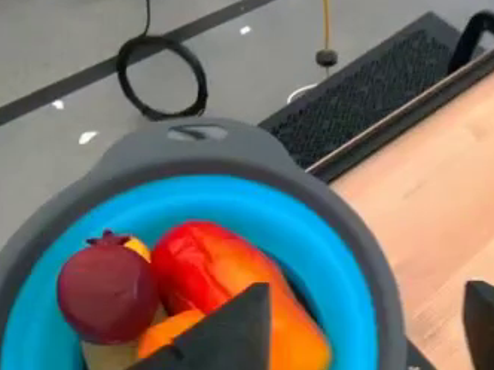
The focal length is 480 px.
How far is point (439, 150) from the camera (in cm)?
57.4
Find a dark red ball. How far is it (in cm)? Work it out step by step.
Location: (109, 287)
Opposite edges: (76, 254), (142, 333)
Apparent span = sqrt((142 - 76)**2 + (333 - 254)**2) = 103 px
True span ~ 4.7 cm
Distance = focal length * true span / apparent span = 480 * 4.7 / 103 = 21.9 cm
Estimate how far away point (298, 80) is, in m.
1.783
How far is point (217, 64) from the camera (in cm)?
177.4
